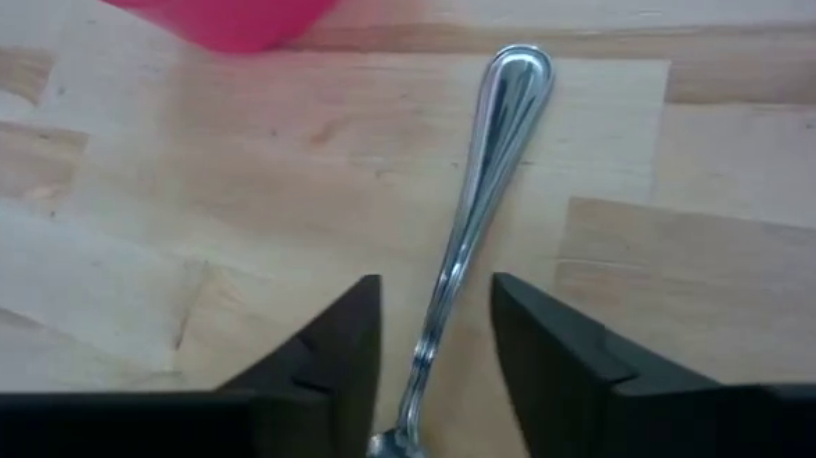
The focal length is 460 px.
In its own frame, the gripper should go toward the pink bowl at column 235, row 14 by seven centimetres to the left and seven centimetres up.
Ignoring sideways offset, the pink bowl is ahead of the fingertips along the gripper's axis by eight centimetres.
